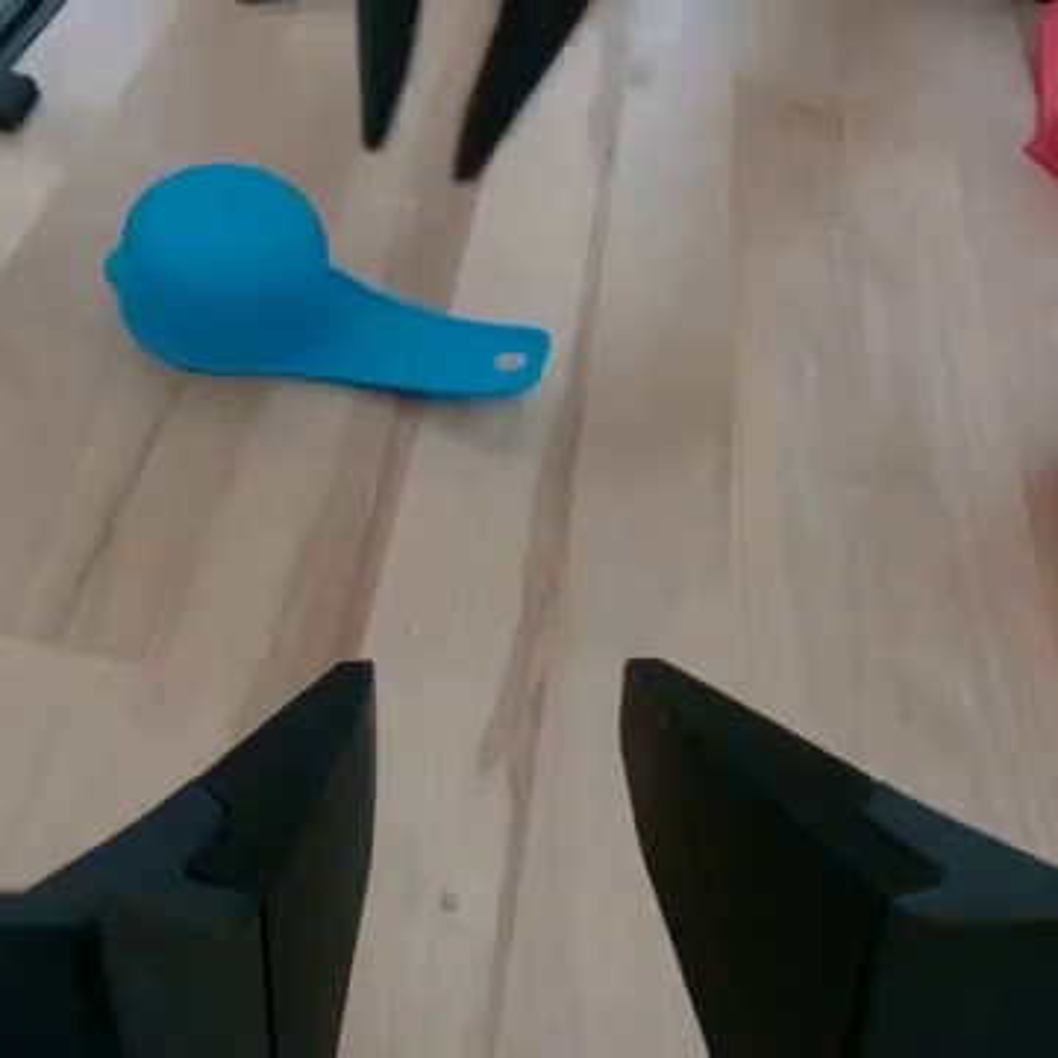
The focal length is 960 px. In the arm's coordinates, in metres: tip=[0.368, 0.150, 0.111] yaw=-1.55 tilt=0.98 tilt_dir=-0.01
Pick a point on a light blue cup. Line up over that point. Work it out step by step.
Light blue cup: at (239, 307)
Spot straight below the gripper: (425, 934)
Error right in the picture ≈ -0.054 m
Error up in the picture ≈ 0.157 m
Picture right, in the arm's axes = (cos(yaw), sin(yaw)) = (cos(-1.55), sin(-1.55)) = (0.021, -1.000)
Picture up, in the arm's axes = (-sin(yaw), cos(yaw)) = (1.000, 0.021)
Move = error right × picture right + error up × picture up = -0.054 × (0.021, -1.000) + 0.157 × (1.000, 0.021) = (0.156, 0.057) m
Target = tip + move = (0.368, 0.150) + (0.156, 0.057) = (0.524, 0.207) m
Length of the move = √(0.156² + 0.057²) = 0.166 m
Already lined up (within 0.02 m)? 0.166 ≥ 0.02, so no
